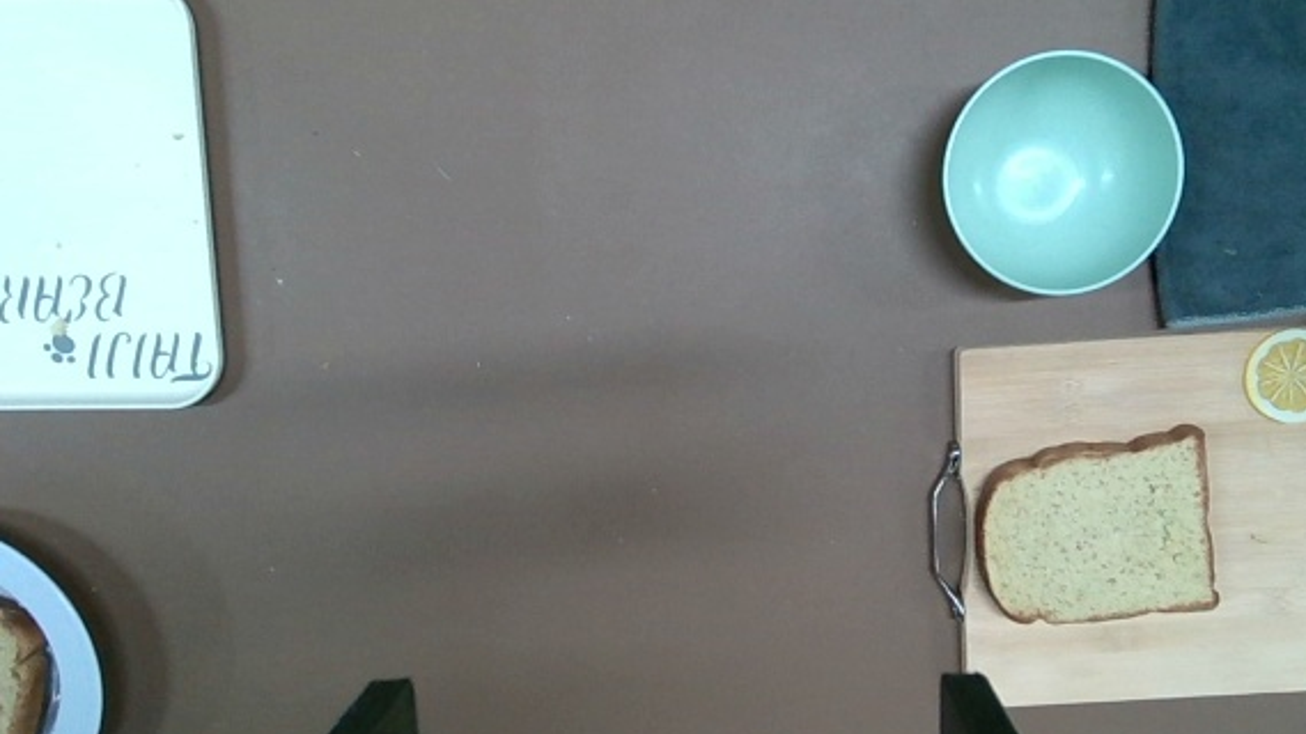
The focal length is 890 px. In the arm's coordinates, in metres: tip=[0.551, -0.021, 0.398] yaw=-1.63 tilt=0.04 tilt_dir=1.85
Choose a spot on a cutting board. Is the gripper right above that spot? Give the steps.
Cutting board: pixel (1027, 397)
Spot straight below the gripper: (737, 379)
Error right in the picture ≈ 0.179 m
Error up in the picture ≈ -0.012 m
Picture right, in the arm's axes = (cos(yaw), sin(yaw)) = (cos(-1.63), sin(-1.63)) = (-0.059, -0.998)
Picture up, in the arm's axes = (-sin(yaw), cos(yaw)) = (0.998, -0.059)
Move = error right × picture right + error up × picture up = 0.179 × (-0.059, -0.998) + (-0.012) × (0.998, -0.059) = (-0.023, -0.178) m
Target = tip + move = (0.551, -0.021) + (-0.023, -0.178) = (0.528, -0.199) m
Distance to move = √((-0.023)² + (-0.178)²) = 0.179 m
Lined up (within 0.02 m)? 0.179 ≥ 0.02, so no
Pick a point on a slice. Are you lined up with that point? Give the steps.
Slice: pixel (1093, 528)
Spot straight below the gripper: (737, 379)
Error right in the picture ≈ 0.219 m
Error up in the picture ≈ -0.093 m
Picture right, in the arm's axes = (cos(yaw), sin(yaw)) = (cos(-1.63), sin(-1.63)) = (-0.059, -0.998)
Picture up, in the arm's axes = (-sin(yaw), cos(yaw)) = (0.998, -0.059)
Move = error right × picture right + error up × picture up = 0.219 × (-0.059, -0.998) + (-0.093) × (0.998, -0.059) = (-0.106, -0.213) m
Target = tip + move = (0.551, -0.021) + (-0.106, -0.213) = (0.445, -0.234) m
Distance to move = √((-0.106)² + (-0.213)²) = 0.238 m
Lined up (within 0.02 m)? 0.238 ≥ 0.02, so no
